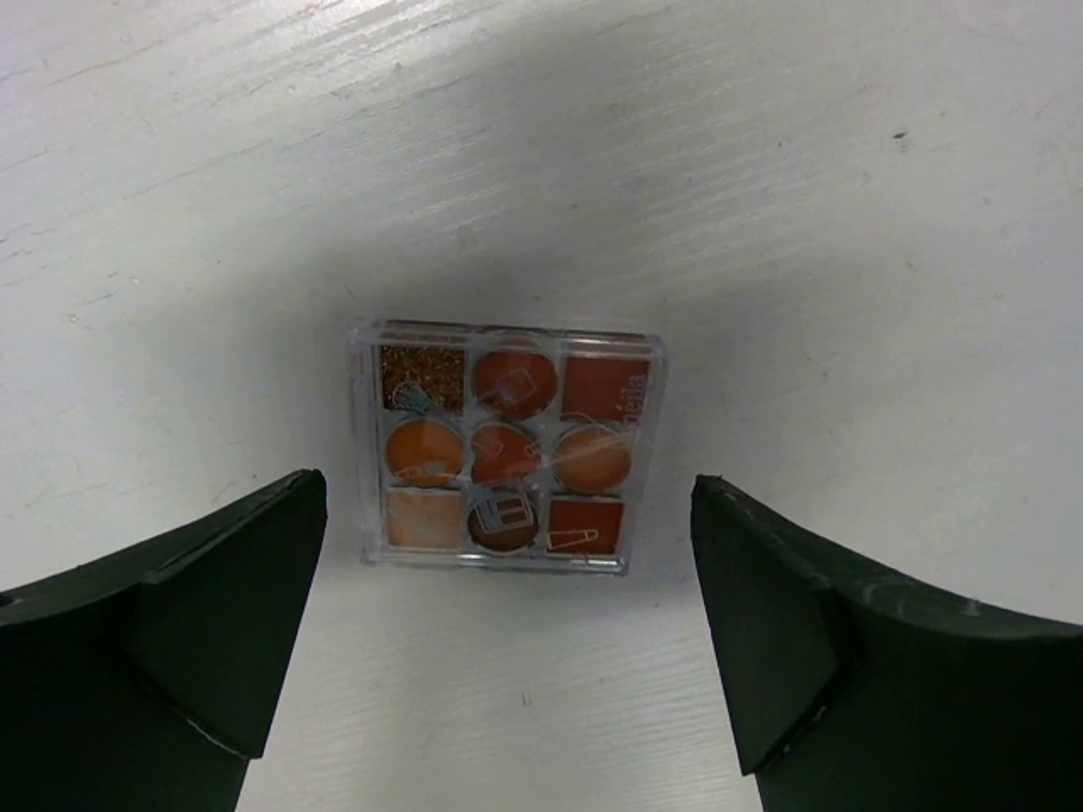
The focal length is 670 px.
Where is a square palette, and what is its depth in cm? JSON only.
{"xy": [505, 438], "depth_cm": 16.0}
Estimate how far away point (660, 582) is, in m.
0.192
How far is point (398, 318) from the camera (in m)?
0.149
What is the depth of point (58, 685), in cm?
6.7
